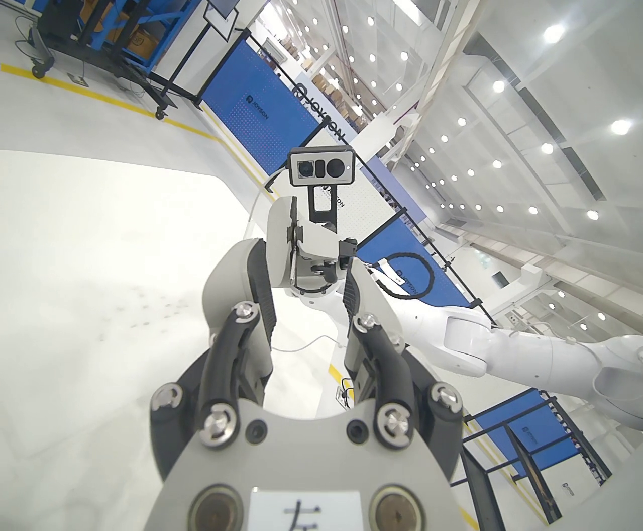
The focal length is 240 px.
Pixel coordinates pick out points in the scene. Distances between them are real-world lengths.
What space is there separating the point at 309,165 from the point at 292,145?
3.101 meters

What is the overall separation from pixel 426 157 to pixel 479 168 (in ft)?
5.123

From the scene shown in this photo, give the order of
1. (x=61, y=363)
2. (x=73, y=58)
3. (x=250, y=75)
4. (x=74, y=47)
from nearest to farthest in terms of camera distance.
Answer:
(x=61, y=363) < (x=74, y=47) < (x=73, y=58) < (x=250, y=75)

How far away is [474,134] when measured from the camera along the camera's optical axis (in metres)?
4.992

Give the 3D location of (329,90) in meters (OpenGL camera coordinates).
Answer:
(0.454, 4.853, -6.501)

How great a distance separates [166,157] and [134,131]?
273 mm

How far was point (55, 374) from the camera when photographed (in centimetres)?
20.1

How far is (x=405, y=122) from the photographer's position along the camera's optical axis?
5.585m

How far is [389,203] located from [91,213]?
3051mm

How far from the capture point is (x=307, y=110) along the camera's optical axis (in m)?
2.848

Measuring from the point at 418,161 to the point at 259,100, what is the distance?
18.040 ft

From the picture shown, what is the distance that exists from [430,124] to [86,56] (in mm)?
6672

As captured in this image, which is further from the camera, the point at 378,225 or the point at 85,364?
the point at 378,225

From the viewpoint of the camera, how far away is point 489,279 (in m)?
5.708

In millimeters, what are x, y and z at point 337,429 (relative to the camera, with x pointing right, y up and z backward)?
(6, -43, -61)

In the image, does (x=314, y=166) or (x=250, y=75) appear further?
(x=250, y=75)

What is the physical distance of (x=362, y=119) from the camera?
21.666 ft

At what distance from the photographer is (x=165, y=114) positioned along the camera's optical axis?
7.203 ft

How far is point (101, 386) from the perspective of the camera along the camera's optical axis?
0.739ft

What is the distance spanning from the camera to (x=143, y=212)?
1.317ft

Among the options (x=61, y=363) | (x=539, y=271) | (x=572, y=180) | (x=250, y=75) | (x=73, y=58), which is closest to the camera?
(x=61, y=363)

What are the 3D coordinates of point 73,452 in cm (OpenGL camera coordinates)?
(-20.3, -15.9, -18.1)

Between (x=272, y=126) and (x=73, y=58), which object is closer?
(x=73, y=58)
